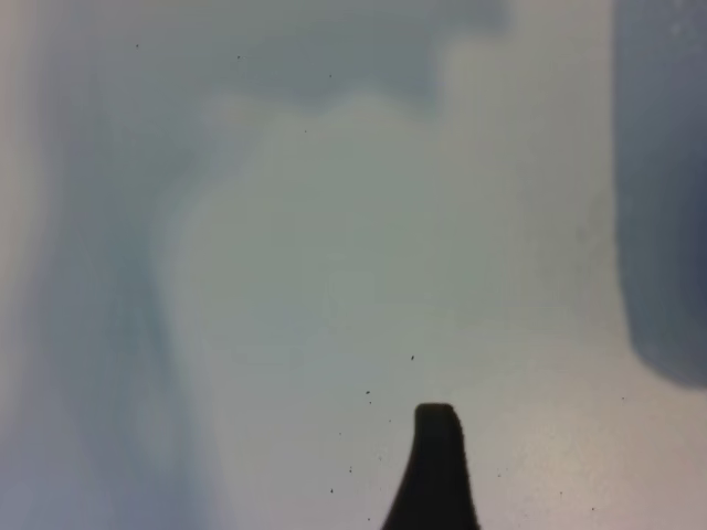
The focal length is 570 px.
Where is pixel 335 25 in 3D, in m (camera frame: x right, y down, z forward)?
(-0.009, -0.081, 0.207)

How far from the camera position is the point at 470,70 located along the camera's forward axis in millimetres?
195

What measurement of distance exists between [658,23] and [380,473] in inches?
7.16

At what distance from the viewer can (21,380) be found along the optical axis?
270 mm

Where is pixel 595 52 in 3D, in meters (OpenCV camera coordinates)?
(0.075, -0.063, 0.184)

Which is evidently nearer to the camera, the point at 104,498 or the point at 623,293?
the point at 623,293

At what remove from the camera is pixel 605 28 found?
0.183 metres

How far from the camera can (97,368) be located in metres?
0.259

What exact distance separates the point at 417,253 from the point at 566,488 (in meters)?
0.096

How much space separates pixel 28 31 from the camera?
9.73 inches

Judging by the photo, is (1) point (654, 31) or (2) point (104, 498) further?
(2) point (104, 498)

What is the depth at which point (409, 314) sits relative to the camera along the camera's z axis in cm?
20.9

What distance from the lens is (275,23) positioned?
21.5 centimetres

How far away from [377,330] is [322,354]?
0.083ft

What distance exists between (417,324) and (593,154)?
8.3cm

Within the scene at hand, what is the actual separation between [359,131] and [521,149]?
0.058 metres

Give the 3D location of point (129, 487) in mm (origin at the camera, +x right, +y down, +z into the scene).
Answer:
(-104, 108, 261)

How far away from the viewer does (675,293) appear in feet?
0.599

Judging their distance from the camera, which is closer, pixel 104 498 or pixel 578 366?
pixel 578 366

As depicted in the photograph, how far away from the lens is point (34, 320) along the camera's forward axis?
26.4 cm
